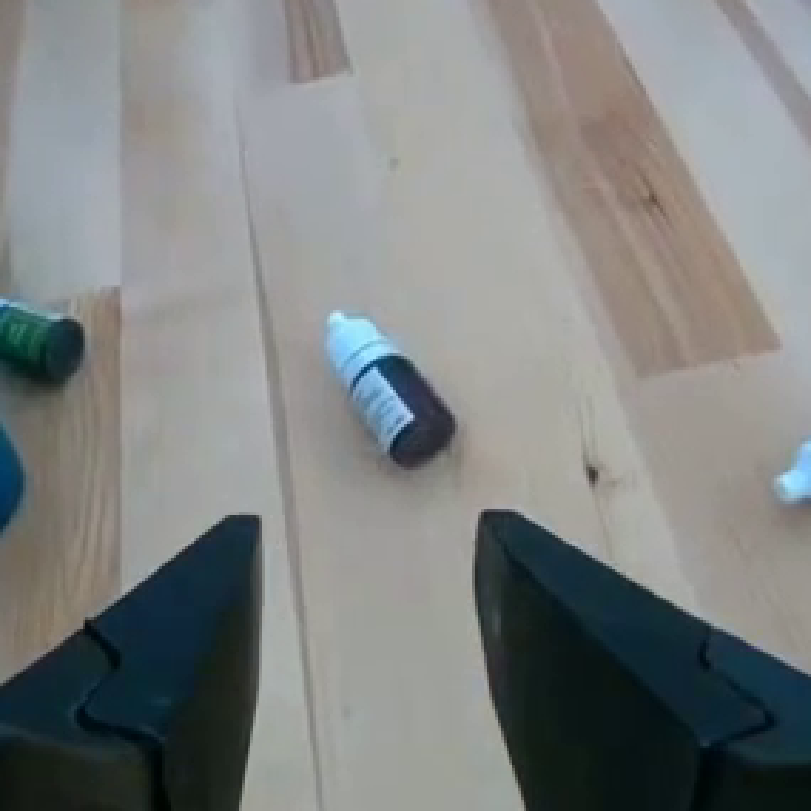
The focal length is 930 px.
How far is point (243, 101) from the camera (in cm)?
33.4
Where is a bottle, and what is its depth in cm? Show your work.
Position in the image: (408, 416)
Edges: (354, 406), (411, 364)
Span in pixels = √((411 − 354)² + (406 − 364)²) = 71 px
Actual span ≈ 1.8 cm
Depth = focal length × actual span / span in pixels = 930 × 1.8 / 71 = 23.6 cm
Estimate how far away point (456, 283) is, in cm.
26.7
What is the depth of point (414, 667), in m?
0.208
